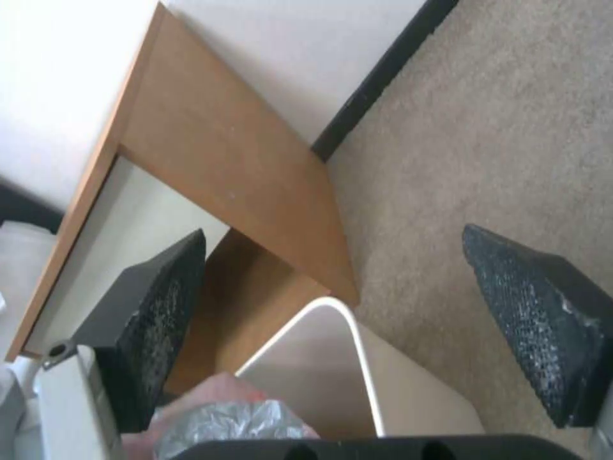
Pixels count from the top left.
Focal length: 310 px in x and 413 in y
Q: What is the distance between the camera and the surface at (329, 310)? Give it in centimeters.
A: 26.2 centimeters.
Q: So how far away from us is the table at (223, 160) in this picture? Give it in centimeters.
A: 46.8 centimeters.
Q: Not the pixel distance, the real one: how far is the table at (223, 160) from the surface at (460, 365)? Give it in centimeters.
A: 40.7 centimeters.
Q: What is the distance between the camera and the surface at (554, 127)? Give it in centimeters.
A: 43.6 centimeters.
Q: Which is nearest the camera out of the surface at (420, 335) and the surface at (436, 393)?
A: The surface at (436, 393).
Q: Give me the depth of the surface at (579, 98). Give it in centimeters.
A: 42.6 centimeters.
